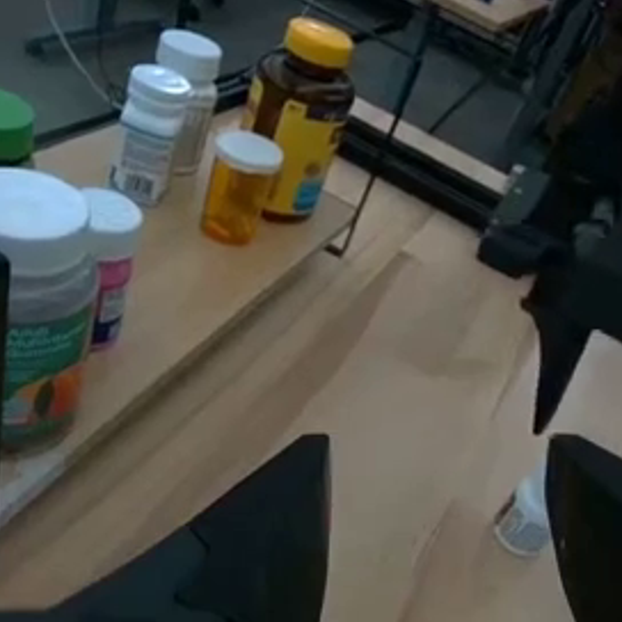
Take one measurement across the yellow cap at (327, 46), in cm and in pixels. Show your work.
Real span ≈ 4.7 cm
Edge pixels: (286, 32), (351, 54)
Span in the image = √((351 − 286)² + (54 − 32)²) = 69 px
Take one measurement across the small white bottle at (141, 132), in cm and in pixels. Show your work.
Real span ≈ 3.5 cm
Edge pixels: (121, 128), (174, 141)
Span in the image = √((174 − 121)² + (141 − 128)²) = 55 px
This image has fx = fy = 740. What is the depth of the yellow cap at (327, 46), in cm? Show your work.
Distance = focal length × real span / span in the image = 740 × 4.7 / 69 = 50.4 cm
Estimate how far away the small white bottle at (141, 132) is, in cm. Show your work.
Distance = focal length × real span / span in the image = 740 × 3.5 / 55 = 47.1 cm
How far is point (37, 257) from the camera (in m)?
0.272
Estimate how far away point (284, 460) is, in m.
0.095
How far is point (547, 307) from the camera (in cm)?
38.9
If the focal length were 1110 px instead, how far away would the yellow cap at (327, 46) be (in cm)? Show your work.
Distance = focal length × real span / span in the image = 1110 × 4.7 / 69 = 75.6 cm
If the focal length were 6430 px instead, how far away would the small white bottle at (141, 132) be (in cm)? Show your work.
Distance = focal length × real span / span in the image = 6430 × 3.5 / 55 = 409.2 cm
